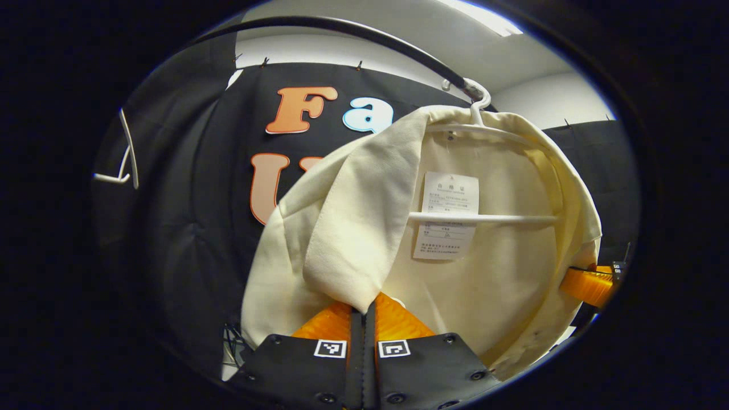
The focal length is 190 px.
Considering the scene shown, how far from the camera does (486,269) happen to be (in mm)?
135

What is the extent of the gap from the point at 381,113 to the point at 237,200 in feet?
2.285

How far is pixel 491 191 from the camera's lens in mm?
141

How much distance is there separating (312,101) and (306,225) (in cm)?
70.8

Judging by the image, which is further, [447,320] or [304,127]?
[304,127]

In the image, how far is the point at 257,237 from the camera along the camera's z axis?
1.779 feet

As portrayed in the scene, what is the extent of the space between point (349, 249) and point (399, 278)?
0.235ft

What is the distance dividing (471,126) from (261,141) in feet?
2.161

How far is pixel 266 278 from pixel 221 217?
584mm

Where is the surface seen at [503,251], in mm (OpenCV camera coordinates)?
(132, 48, 131)

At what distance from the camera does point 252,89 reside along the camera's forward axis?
550mm

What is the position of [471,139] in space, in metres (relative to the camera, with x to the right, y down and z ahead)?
(0.106, -0.075, 0.145)

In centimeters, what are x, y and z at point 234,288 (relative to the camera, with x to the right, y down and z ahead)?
(-53.6, 38.4, 54.1)

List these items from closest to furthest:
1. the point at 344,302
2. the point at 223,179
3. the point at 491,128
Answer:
the point at 344,302
the point at 491,128
the point at 223,179

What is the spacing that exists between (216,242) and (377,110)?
2.917 ft

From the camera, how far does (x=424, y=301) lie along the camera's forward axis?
14.2 centimetres

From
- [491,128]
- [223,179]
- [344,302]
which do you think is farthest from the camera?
[223,179]

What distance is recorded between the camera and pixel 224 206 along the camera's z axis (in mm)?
532

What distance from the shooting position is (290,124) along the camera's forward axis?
0.574 meters

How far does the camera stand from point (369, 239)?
0.112 meters

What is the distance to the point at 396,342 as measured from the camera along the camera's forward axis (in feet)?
0.202

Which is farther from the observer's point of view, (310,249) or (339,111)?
(339,111)

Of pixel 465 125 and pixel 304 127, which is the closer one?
pixel 465 125
